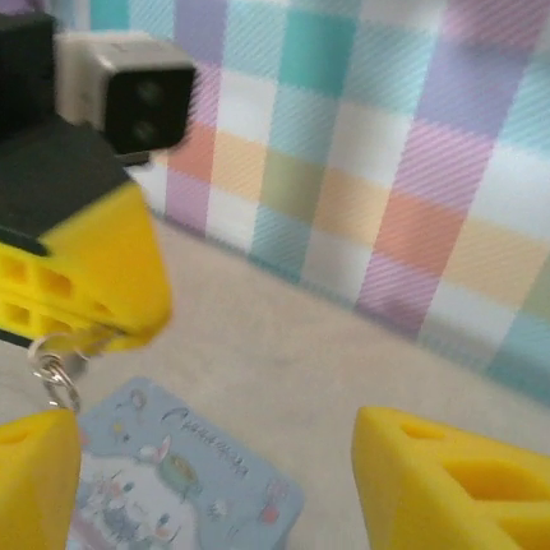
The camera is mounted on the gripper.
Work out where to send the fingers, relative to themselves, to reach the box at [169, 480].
left by 0.030 m, then down by 0.240 m, then forward by 0.181 m
